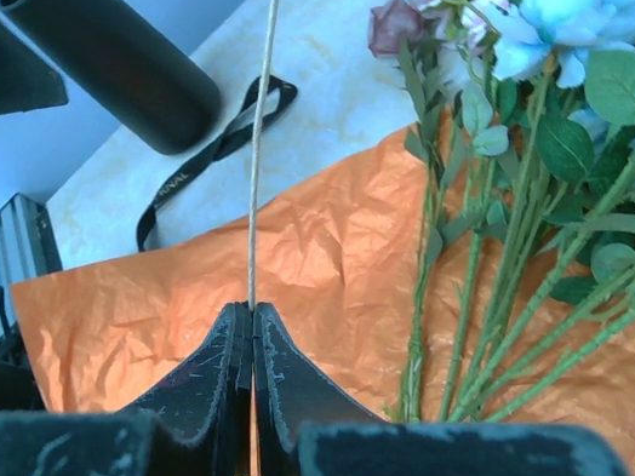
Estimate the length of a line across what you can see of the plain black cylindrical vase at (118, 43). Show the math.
Real span ≈ 8.4 cm
Edges: (81, 86), (142, 17)
Span in the image = √((142 − 81)² + (86 − 17)²) = 92 px
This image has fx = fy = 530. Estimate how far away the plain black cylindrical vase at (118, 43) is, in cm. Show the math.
Distance from the camera = focal length × real span / span in the image = 530 × 8.4 / 92 = 48.4 cm
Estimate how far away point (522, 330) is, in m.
0.321
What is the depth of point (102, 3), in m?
0.442
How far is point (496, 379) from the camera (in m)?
0.316
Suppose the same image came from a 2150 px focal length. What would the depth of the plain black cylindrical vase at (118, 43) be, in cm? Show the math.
Distance from the camera = focal length × real span / span in the image = 2150 × 8.4 / 92 = 196.3 cm
